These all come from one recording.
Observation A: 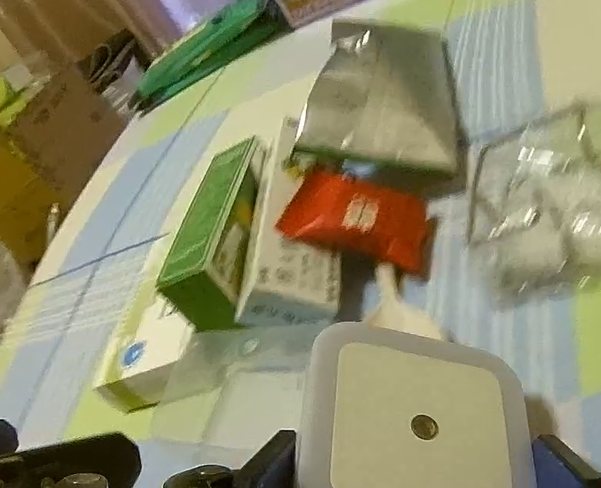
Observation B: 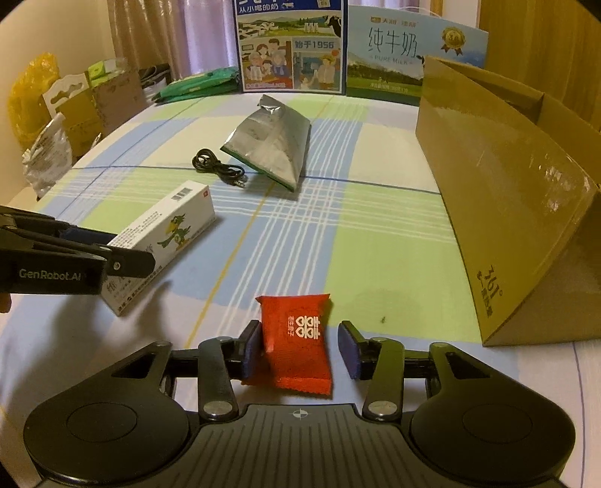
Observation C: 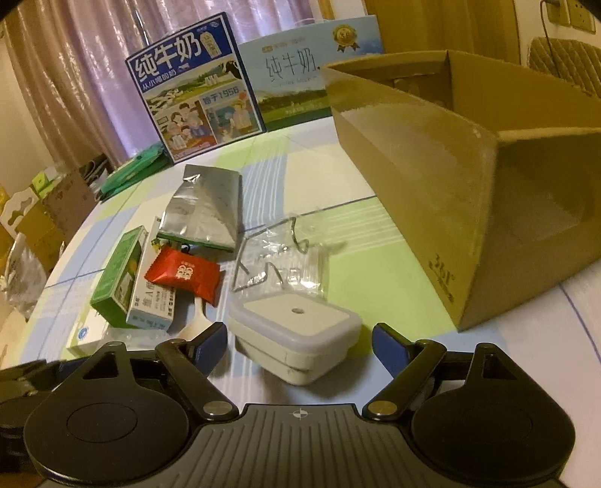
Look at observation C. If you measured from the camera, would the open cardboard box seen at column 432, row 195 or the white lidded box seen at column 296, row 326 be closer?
The white lidded box

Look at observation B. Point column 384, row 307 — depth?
18.5cm

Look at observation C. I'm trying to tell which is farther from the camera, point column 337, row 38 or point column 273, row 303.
Point column 337, row 38

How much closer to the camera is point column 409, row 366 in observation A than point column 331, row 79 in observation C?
14.5cm

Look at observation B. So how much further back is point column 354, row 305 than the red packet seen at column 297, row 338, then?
5.2cm

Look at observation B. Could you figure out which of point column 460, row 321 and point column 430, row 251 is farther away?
Point column 430, row 251

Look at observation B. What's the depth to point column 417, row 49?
38.1cm

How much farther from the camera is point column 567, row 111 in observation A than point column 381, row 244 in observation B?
4.0cm

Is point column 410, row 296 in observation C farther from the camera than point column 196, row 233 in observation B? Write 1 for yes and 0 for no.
0

